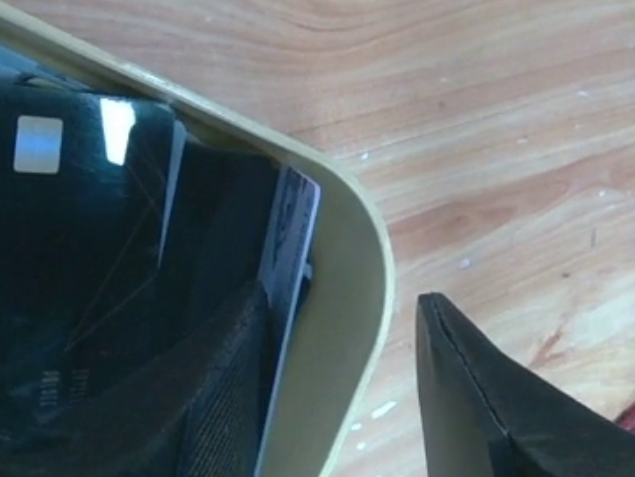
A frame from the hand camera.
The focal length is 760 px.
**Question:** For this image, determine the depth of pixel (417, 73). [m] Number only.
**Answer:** 0.221

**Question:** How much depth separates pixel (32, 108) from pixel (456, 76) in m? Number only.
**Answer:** 0.082

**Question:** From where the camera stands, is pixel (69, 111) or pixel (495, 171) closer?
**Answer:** pixel (69, 111)

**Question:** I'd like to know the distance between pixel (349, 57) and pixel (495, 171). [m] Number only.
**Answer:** 0.069

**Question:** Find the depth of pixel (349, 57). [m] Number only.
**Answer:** 0.208

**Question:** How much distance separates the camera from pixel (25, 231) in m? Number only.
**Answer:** 0.152

